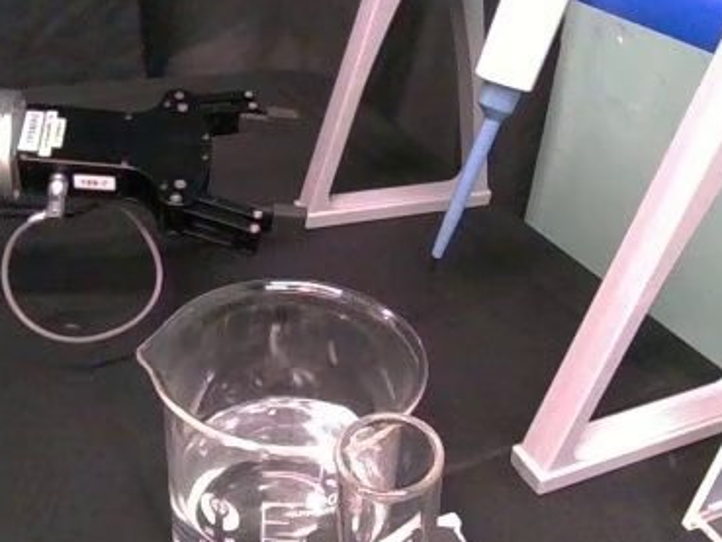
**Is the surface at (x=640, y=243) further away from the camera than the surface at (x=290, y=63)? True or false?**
false

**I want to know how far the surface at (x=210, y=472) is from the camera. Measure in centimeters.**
around 23.9 cm

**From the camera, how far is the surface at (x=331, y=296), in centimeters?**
around 29.8 cm

